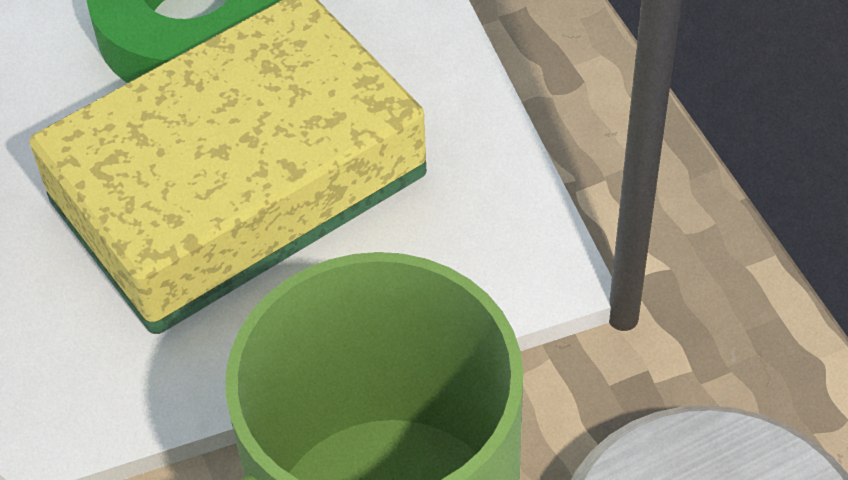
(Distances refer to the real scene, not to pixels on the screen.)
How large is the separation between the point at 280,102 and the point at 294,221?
0.038m

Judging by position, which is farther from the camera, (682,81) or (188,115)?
(682,81)

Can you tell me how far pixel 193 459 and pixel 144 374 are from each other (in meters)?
0.030

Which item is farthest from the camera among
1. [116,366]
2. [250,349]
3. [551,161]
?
[551,161]

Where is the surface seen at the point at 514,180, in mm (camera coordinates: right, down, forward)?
(29, -19, 548)

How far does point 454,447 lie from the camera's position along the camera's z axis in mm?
497

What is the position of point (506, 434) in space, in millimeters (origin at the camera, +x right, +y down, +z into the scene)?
(20, 46, 407)

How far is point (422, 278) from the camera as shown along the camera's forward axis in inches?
17.31

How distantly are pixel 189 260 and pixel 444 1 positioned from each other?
151 millimetres

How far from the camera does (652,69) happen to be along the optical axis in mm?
426

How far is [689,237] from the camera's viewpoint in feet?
1.784

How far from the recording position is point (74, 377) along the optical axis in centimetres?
51.0

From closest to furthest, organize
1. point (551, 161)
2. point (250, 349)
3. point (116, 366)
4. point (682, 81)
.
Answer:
1. point (250, 349)
2. point (116, 366)
3. point (551, 161)
4. point (682, 81)

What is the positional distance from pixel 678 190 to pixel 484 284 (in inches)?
3.02

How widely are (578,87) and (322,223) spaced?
0.108 meters

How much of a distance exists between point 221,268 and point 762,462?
0.556 ft

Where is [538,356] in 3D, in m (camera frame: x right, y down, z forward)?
(0.035, 0.035, 0.519)

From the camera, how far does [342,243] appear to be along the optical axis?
1.758ft

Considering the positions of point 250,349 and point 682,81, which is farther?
point 682,81

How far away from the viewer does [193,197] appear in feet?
1.664

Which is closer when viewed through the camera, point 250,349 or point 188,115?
point 250,349

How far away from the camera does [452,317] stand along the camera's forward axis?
447 millimetres

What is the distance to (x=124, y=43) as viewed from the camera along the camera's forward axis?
0.562 m
